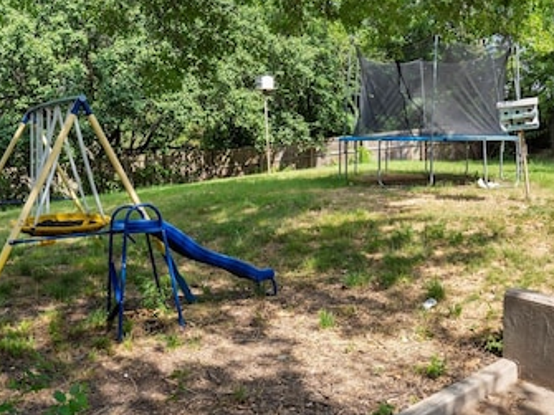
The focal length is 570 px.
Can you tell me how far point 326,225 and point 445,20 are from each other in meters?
2.50

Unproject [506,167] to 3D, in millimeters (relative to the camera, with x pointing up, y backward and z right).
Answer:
(936, -13013, 5407)

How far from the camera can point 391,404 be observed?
246 centimetres

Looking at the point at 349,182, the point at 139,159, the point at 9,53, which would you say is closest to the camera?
the point at 349,182

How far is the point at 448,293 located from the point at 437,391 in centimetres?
131

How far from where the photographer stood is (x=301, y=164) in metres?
19.5

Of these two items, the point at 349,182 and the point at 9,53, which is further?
the point at 9,53

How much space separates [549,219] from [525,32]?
12.3ft

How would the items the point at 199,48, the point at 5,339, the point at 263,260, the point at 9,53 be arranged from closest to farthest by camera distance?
the point at 5,339, the point at 263,260, the point at 199,48, the point at 9,53

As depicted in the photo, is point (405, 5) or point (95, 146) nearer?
point (405, 5)

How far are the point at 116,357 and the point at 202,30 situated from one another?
13.3 ft

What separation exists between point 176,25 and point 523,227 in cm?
403

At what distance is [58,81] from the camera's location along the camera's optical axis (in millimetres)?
14888

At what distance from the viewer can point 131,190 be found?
3.87m

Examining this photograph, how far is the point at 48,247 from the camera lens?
19.1 ft

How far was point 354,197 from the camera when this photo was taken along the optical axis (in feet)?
26.3

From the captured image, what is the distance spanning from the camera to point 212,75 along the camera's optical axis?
6.39 meters

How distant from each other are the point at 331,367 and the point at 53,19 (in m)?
14.5

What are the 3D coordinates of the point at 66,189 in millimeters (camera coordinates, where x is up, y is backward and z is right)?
(173, -5058, -1785)

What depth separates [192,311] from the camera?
376 centimetres

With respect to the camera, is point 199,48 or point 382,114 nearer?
point 199,48

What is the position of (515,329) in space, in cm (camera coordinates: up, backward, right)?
(-57, -268, 113)

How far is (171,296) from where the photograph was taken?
399 centimetres
